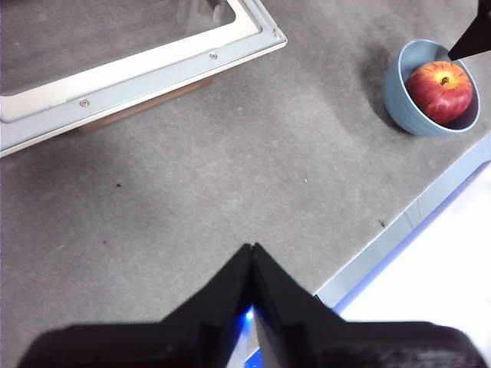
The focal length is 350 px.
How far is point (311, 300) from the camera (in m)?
0.087
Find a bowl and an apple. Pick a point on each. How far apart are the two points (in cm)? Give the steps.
Bowl: pixel (402, 107), depth ≈ 39.8 cm
Apple: pixel (438, 91), depth ≈ 39.6 cm
Offset in the image plane ≈ 4.3 cm
Depth offset = 39.8 - 39.6 = 0.2 cm
Straight-line distance = √(offset in the image plane² + depth offset²) = √(4.3² + 0.2²) = 4.3 cm
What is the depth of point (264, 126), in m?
0.372
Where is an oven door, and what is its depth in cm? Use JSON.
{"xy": [153, 65], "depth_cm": 29.9}
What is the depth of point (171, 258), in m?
0.299
